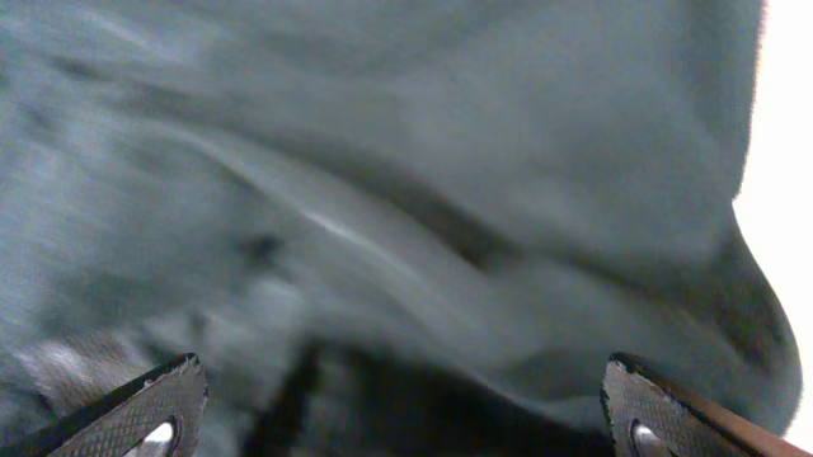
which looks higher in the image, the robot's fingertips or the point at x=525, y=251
The point at x=525, y=251 is higher in the image.
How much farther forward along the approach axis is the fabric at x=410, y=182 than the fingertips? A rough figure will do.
0.08m ahead.
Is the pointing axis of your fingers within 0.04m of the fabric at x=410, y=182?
Yep.
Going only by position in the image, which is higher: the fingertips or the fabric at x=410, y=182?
In the image, the fabric at x=410, y=182 appears higher than the fingertips.
